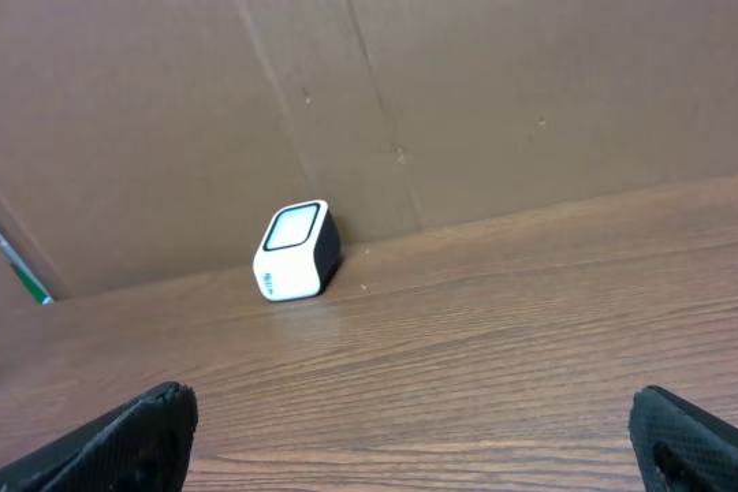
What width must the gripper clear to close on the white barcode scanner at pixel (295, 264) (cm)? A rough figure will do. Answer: 12
